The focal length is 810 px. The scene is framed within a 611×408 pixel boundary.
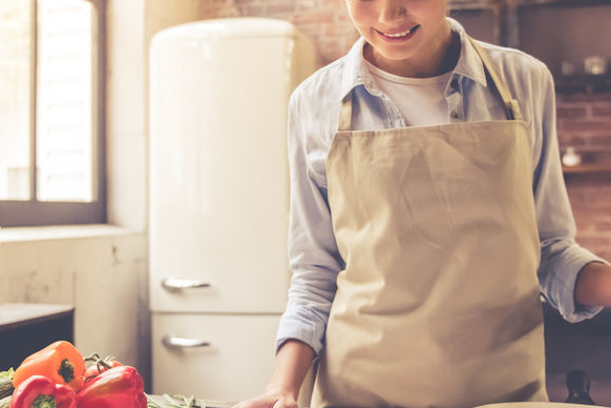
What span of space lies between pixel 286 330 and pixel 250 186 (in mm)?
1845

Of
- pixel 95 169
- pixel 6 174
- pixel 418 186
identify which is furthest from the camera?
pixel 95 169

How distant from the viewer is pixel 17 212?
9.73 ft

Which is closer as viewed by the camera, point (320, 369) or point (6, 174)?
point (320, 369)

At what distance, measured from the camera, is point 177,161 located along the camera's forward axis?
3255 mm

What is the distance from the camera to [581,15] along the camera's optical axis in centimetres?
359

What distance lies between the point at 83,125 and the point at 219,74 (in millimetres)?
777

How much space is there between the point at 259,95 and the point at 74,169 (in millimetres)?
950

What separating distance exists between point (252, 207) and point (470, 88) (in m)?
1.87

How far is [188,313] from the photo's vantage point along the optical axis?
3250 mm

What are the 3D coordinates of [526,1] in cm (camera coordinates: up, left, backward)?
(85, -93, -346)

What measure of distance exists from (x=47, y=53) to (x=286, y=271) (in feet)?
4.50

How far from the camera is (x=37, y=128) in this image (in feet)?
10.4

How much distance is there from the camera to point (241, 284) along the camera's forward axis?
10.4ft

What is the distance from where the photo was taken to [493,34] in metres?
3.56

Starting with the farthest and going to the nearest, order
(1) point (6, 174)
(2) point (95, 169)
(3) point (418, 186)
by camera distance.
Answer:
(2) point (95, 169), (1) point (6, 174), (3) point (418, 186)

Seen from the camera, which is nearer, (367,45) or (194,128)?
(367,45)

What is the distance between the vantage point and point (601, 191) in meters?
3.63

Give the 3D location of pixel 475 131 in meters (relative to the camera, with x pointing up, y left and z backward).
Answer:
(0.12, -0.27, -1.31)

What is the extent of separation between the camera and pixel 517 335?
134 cm

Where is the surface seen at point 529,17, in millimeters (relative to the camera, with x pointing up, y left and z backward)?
(820, -982, -3605)

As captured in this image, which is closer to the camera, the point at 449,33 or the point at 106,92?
the point at 449,33

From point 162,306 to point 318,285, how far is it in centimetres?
196
